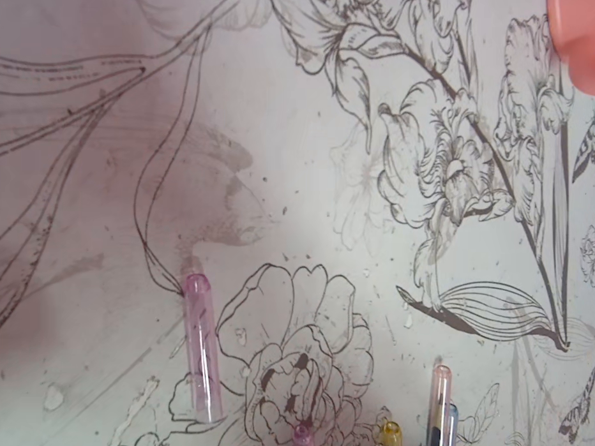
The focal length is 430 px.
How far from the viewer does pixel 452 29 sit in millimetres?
223

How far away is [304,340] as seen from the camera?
18.1cm

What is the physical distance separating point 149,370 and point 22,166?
7.0 centimetres

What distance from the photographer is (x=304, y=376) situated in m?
0.184

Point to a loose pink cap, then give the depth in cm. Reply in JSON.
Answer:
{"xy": [202, 341], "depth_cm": 14.3}

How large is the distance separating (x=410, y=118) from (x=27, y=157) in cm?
16.4

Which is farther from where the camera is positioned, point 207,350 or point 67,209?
point 207,350

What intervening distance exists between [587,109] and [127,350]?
36.6cm

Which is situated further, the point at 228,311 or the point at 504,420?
the point at 504,420

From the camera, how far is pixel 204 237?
0.140 m

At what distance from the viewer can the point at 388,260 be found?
0.214 m

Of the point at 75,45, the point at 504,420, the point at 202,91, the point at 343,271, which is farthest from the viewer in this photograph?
the point at 504,420

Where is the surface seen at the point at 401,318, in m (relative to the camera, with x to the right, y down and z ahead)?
(0.050, 0.046, 0.228)

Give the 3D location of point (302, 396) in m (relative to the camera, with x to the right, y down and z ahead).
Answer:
(0.001, 0.070, 0.185)

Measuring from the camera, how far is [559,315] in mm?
387

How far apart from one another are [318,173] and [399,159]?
0.172 ft

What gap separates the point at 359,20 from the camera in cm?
17.8

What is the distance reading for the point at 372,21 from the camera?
0.183 meters
